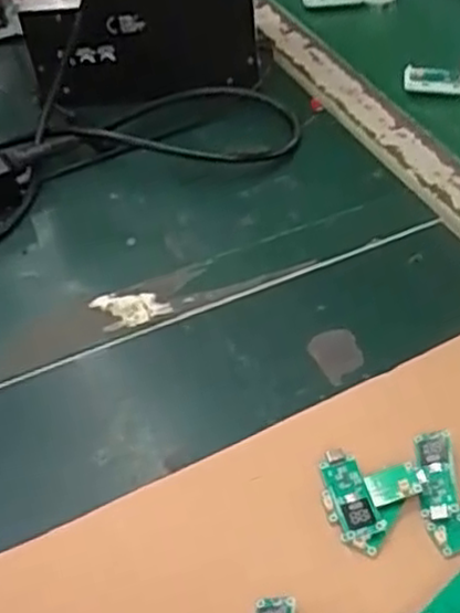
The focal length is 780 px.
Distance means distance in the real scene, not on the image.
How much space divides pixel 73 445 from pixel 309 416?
0.129 m

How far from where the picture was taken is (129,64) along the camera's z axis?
0.658 meters

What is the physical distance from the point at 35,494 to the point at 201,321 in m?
0.146

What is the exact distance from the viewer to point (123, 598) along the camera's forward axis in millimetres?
366

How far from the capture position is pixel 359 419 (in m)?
0.414

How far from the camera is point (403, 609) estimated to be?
0.339 m

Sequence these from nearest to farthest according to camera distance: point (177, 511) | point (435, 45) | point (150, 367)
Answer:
point (177, 511) < point (150, 367) < point (435, 45)

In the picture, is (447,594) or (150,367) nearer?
(447,594)

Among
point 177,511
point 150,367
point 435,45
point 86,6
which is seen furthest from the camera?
point 435,45

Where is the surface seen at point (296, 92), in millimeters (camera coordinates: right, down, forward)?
(56, -175, 662)

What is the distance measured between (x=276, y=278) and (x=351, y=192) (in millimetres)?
98

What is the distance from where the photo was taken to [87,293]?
1.693 feet

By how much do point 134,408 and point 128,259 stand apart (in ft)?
0.416

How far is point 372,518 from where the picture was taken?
1.197ft

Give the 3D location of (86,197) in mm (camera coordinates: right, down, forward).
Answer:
(-103, -78, 592)

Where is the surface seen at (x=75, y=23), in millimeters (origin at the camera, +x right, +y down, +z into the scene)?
(-115, -213, 630)

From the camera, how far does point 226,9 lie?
2.067ft

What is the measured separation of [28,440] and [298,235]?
8.80 inches

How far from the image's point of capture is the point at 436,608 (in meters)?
0.329

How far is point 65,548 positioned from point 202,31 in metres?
0.425

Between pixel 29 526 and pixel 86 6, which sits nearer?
pixel 29 526

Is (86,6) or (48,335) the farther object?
(86,6)

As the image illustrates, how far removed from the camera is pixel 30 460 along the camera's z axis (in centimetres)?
42.6
